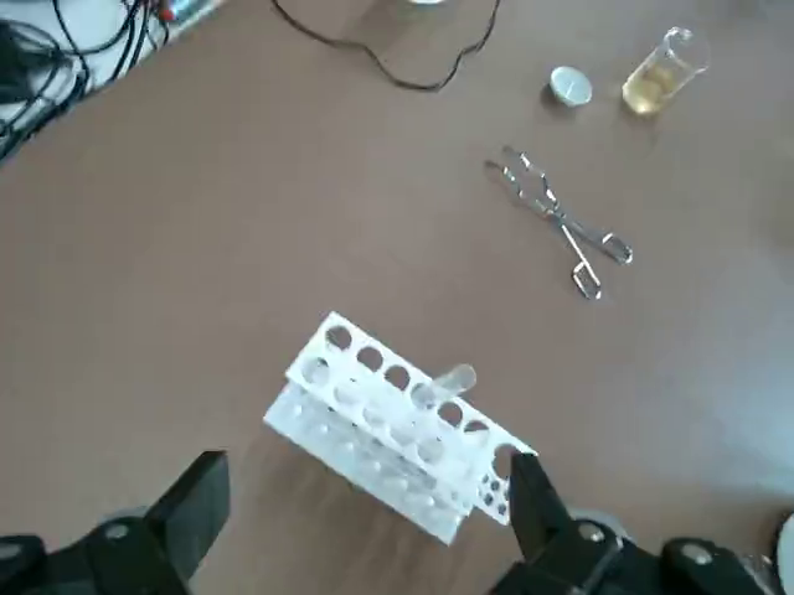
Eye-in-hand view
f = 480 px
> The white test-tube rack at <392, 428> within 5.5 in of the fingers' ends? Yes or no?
No
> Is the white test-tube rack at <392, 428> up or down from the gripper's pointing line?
Down
